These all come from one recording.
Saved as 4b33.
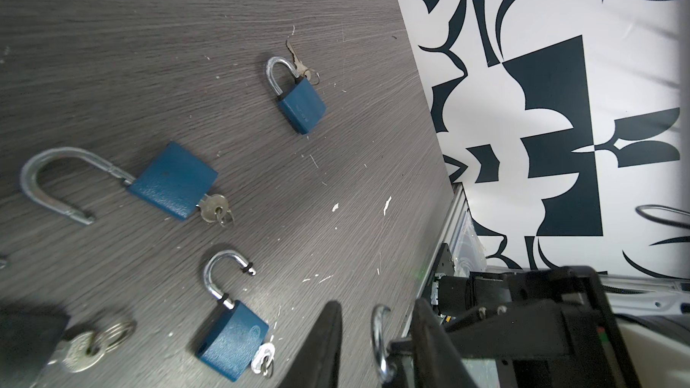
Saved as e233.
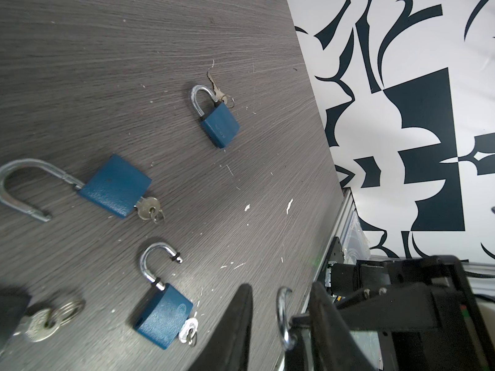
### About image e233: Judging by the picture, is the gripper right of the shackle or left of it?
right

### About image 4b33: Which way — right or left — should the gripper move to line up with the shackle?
left

